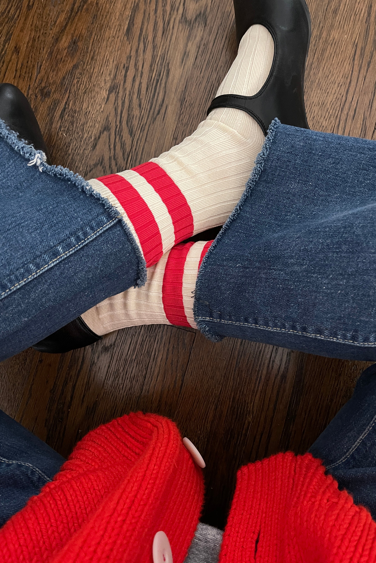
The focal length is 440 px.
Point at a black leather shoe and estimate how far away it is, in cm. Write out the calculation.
Pixel: (68, 338)
Edge pixels: (34, 348), (94, 332)
Span in pixels = sqrt((94 - 34)^2 + (348 - 332)^2) = 62 px
Physical span: about 5.9 cm
Depth = focal length * physical span / span in pixels = 440 * 5.9 / 62 = 41.9 cm
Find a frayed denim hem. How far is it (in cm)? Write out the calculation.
Pixel: (230, 219)
Edge pixels: (198, 329), (276, 117)
Span in pixels = sqrt((276 - 198)^2 + (329 - 117)^2) = 226 px
Physical span: about 19.1 cm
Depth = focal length * physical span / span in pixels = 440 * 19.1 / 226 = 37.2 cm
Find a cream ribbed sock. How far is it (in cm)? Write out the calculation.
Pixel: (197, 164)
Edge pixels: (141, 250), (271, 38)
Span in pixels = sqrt((271 - 141)^2 + (250 - 38)^2) = 249 px
Physical span: about 23.6 cm
Depth = focal length * physical span / span in pixels = 440 * 23.6 / 249 = 41.7 cm
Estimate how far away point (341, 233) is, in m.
0.32
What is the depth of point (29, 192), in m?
0.32
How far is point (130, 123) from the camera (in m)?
0.47
